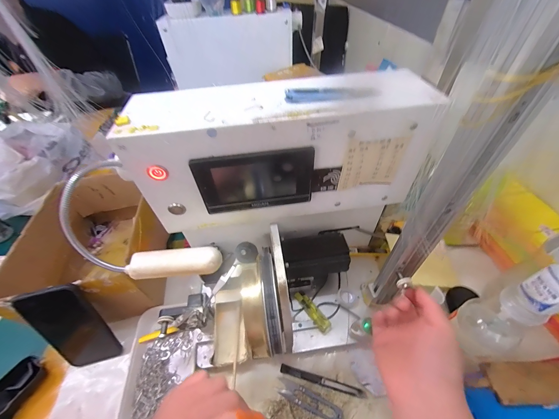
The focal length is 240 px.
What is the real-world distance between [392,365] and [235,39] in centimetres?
81.1

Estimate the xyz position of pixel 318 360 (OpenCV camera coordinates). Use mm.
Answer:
(62, 239, 377)

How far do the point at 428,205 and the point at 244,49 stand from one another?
697mm

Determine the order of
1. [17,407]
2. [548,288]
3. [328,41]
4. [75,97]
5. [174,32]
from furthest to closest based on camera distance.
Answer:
[328,41] → [75,97] → [174,32] → [17,407] → [548,288]

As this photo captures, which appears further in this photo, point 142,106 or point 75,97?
point 75,97

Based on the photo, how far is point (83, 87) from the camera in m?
1.012

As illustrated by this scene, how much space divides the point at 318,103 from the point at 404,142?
10.9cm

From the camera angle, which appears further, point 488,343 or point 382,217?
point 382,217

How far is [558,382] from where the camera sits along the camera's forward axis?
30.6 centimetres

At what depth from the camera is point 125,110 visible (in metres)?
0.253

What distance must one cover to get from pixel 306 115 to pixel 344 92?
6.3cm

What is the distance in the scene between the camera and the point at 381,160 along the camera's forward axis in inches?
11.07

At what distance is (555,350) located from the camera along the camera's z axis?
1.200 feet

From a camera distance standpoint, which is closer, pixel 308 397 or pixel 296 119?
pixel 296 119

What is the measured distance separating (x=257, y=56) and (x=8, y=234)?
0.776 metres

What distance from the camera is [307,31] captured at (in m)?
0.664

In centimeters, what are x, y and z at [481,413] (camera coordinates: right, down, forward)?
(25.4, 25.7, 30.0)

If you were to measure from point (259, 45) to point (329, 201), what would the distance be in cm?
59.9

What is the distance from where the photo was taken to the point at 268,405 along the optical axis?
0.347 metres

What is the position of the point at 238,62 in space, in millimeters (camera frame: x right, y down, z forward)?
(-124, -443, 719)

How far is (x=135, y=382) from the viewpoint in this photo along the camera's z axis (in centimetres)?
36.6

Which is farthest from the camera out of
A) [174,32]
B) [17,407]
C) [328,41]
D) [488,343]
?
[328,41]

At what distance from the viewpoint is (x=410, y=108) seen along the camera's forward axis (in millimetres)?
239
